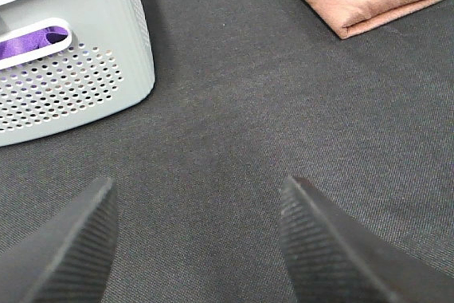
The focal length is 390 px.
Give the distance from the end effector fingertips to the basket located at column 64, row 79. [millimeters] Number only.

316

